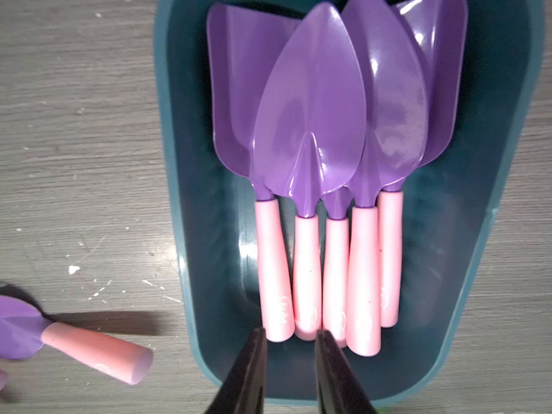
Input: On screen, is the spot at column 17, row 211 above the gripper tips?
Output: yes
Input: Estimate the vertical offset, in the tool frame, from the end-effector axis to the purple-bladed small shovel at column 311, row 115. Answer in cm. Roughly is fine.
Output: up 7 cm
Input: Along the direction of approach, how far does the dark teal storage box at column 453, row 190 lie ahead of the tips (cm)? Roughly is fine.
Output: roughly 7 cm
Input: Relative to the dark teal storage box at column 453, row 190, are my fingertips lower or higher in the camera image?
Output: lower
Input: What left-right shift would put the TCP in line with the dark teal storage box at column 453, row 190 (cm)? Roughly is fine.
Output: right 10 cm
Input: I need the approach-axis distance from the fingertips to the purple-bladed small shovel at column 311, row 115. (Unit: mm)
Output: roughly 74 mm
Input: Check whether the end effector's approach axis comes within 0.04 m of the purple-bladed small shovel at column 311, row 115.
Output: no
